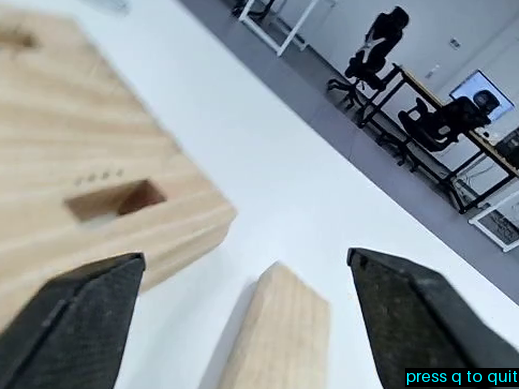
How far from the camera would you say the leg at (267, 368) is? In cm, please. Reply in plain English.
About 13.1 centimetres from the camera.

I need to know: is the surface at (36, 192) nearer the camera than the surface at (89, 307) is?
No.

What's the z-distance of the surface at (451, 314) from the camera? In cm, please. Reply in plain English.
Approximately 6.0 centimetres.

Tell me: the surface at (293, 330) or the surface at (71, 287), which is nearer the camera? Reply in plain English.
It looks like the surface at (71, 287) is nearer.

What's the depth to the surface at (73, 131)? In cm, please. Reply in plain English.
The camera is 15.0 centimetres from the surface at (73, 131).

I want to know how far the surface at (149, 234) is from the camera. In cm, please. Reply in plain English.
13.6 centimetres, roughly.

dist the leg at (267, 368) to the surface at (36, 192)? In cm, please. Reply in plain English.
It comes to 11.2 centimetres.

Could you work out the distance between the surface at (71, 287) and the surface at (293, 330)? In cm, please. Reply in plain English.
I'd say 11.3 centimetres.

